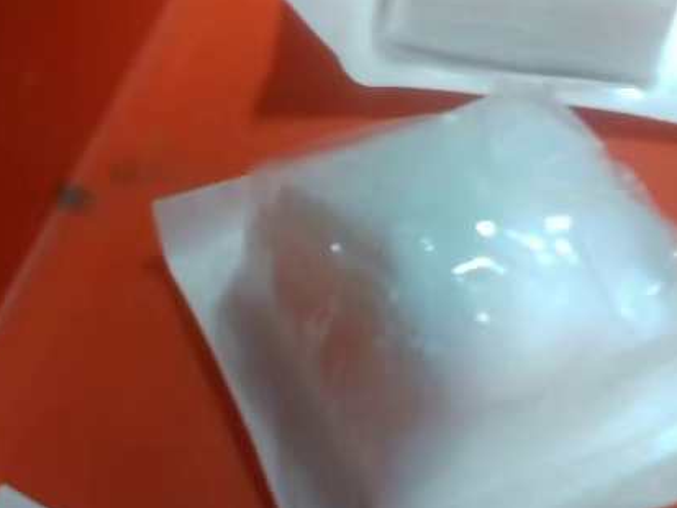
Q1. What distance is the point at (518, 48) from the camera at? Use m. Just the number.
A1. 0.180

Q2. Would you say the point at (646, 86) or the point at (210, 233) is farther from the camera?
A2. point at (646, 86)

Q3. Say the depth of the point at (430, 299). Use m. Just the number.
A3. 0.114

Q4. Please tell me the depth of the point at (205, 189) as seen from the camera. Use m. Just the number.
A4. 0.158

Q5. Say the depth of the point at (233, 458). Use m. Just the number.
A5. 0.135

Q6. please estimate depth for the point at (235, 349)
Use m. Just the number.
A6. 0.143

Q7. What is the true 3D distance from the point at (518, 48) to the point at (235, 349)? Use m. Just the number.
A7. 0.078

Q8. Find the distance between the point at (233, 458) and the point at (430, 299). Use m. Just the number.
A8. 0.039

